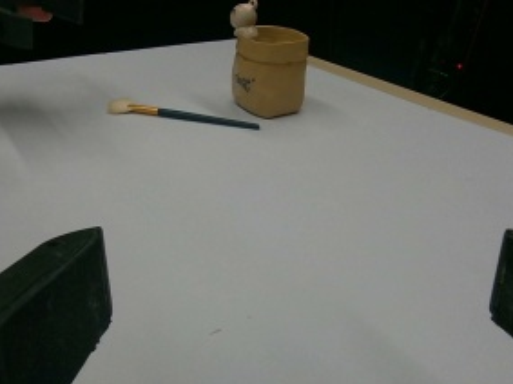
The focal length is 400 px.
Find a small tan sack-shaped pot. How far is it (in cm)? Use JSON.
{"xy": [271, 58], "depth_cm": 38.0}
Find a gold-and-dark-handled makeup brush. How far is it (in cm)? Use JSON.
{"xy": [120, 105], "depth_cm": 41.3}
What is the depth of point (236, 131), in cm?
38.7
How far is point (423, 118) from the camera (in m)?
0.438
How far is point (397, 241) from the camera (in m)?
0.258
